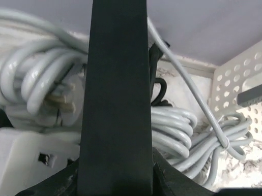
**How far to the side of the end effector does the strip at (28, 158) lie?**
50 mm to the left

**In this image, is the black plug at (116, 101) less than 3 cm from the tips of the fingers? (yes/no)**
no

